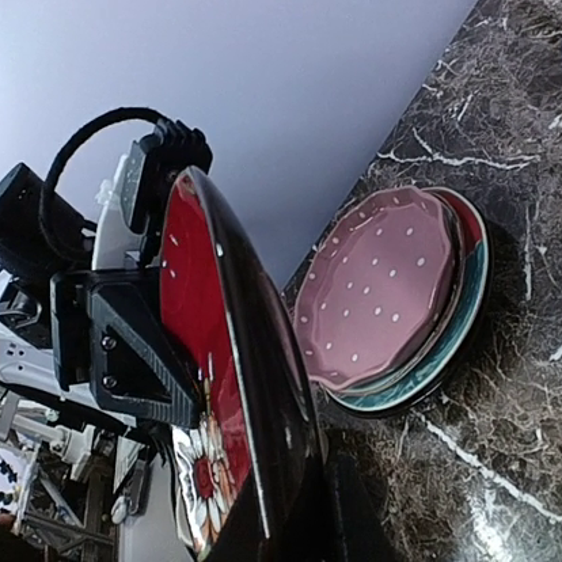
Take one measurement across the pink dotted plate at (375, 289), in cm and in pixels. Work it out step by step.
Actual span ≈ 18.4 cm
Opposite edges: (323, 383), (427, 194)
Span in the image = √((427 − 323)² + (383 − 194)²) = 216 px
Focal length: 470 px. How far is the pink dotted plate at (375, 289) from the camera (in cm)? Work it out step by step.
Depth = focal length × actual span / span in the image = 470 × 18.4 / 216 = 40.0 cm
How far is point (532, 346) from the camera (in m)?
0.295
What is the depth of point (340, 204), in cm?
70.5
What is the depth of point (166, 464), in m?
0.756
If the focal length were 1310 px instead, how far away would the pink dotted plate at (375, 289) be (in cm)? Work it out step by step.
Depth = focal length × actual span / span in the image = 1310 × 18.4 / 216 = 111.6 cm
